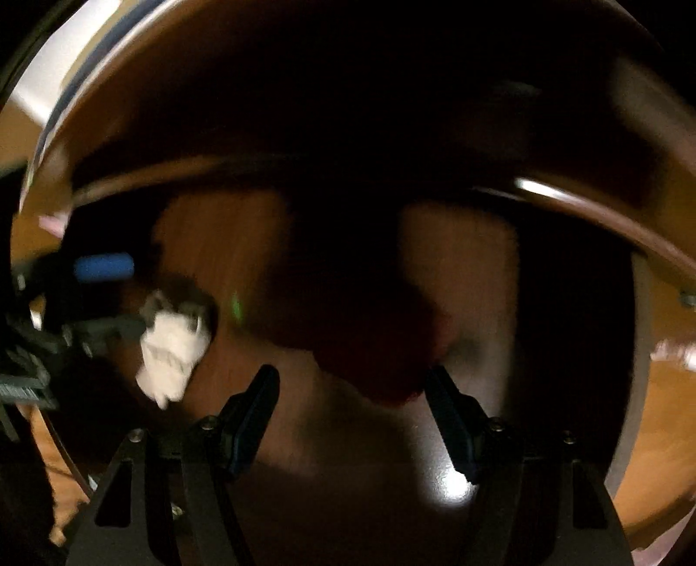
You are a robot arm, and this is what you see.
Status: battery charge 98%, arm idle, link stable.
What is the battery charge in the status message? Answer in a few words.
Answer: 98%
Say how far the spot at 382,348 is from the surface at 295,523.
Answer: 4.4 inches
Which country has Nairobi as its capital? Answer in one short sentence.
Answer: Nairobi is the capital of Kenya.
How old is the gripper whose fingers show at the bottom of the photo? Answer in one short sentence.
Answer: I can't tell the gripper's age from a photo.
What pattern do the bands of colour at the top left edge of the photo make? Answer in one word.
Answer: Stripes
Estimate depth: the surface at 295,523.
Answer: 4.2 inches
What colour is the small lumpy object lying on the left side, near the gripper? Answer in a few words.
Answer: White or cream
